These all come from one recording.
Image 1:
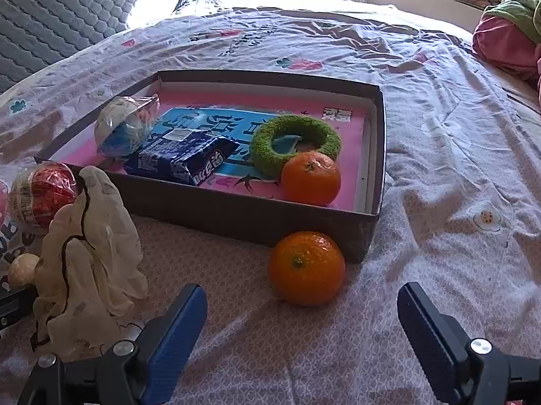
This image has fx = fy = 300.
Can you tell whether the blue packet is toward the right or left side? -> left
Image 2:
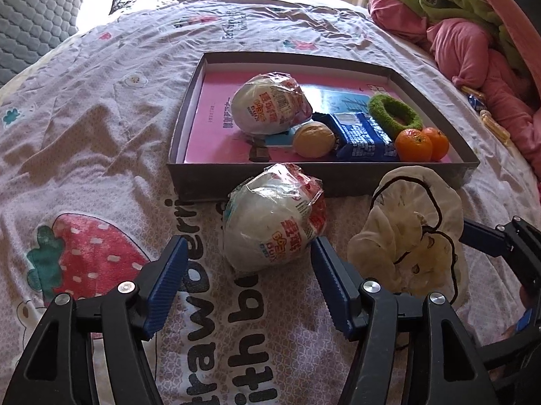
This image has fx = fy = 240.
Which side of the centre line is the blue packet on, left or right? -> right
